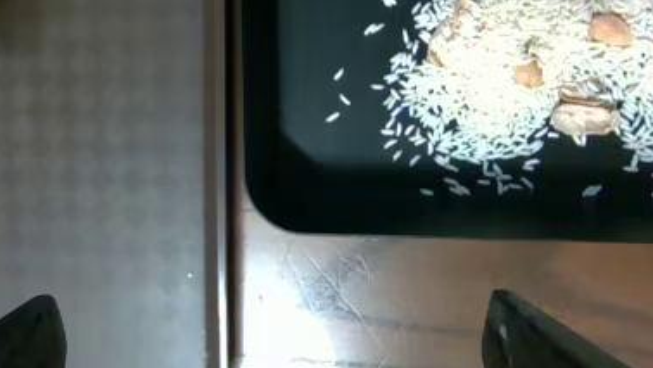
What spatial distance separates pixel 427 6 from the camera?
25.5cm

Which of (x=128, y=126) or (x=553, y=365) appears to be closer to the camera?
(x=553, y=365)

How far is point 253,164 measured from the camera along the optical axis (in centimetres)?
25.7

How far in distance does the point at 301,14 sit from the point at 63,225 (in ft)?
0.551

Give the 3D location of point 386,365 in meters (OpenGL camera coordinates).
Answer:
(0.029, -0.090, -0.294)

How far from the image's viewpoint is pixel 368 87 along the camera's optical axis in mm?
265

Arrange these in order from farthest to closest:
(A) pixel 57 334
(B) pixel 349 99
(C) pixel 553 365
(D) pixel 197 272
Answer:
(D) pixel 197 272
(B) pixel 349 99
(A) pixel 57 334
(C) pixel 553 365

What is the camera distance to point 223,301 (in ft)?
0.941

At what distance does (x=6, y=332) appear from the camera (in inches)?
3.10

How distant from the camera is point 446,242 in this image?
28.0 centimetres

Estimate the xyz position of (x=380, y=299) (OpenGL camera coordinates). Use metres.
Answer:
(0.026, -0.057, -0.288)

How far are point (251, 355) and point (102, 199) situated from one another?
0.113m

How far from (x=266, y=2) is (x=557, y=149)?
149mm

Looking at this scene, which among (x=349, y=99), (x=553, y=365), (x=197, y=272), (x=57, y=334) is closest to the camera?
(x=553, y=365)

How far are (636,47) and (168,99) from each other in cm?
21.4

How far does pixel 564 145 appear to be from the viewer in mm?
264

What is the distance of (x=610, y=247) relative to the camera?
274mm

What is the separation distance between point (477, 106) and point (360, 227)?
3.03 inches

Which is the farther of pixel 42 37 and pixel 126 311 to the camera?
pixel 126 311

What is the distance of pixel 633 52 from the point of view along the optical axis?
0.253m

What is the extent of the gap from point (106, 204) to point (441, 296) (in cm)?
17.6

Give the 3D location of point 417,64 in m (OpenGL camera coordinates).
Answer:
(0.041, 0.055, -0.261)
